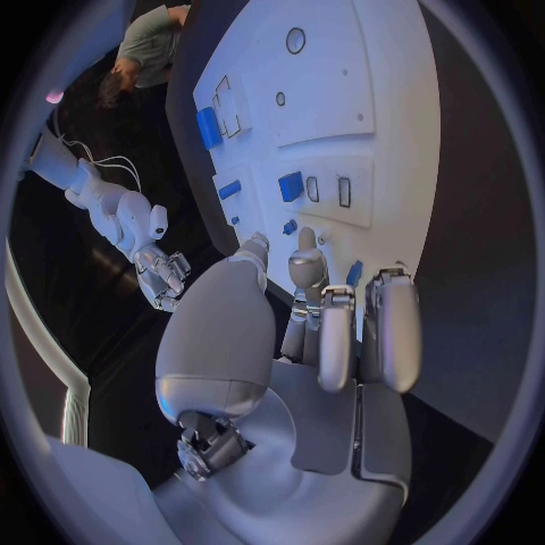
How much distance separates the camera from the small blue peg seen at (x=354, y=274), in cm? Reply in plain English. -> About 15.8 cm.
How much distance separates the camera from point (x=229, y=130), in cm? Reply in plain English. -> About 17.2 cm.
How much distance separates the camera from point (x=143, y=338), in cm? Reply in plain English. -> About 79.5 cm.
How much distance separates the camera from point (x=372, y=257), in cm? Reply in plain English. -> About 14.7 cm.
How much distance separates the camera from point (x=397, y=241), in cm? Reply in plain English. -> About 11.7 cm.
How much distance separates the camera from point (x=357, y=187), in cm? Reply in plain English. -> About 11.8 cm.
What distance is point (x=365, y=125) from the camera at, in cm? Reply in plain English. -> Looks like 8.6 cm.
